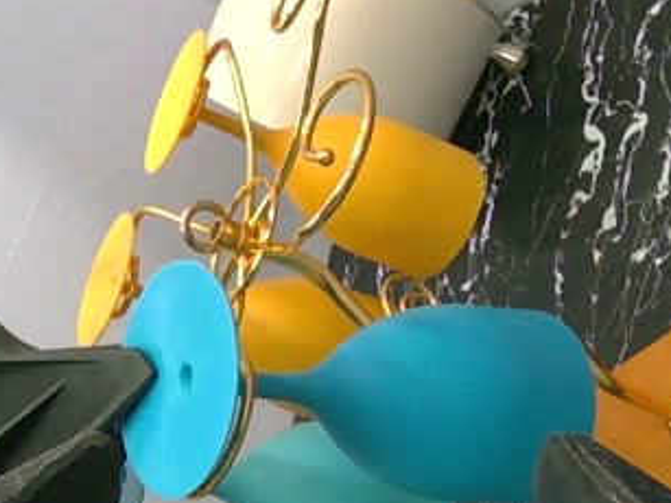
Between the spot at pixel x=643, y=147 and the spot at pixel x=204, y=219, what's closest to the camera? the spot at pixel x=643, y=147
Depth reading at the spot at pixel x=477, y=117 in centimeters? 84.2 centimetres
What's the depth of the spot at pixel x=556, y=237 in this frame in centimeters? 68.4 centimetres
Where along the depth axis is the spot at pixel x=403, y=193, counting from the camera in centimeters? 46.5 centimetres
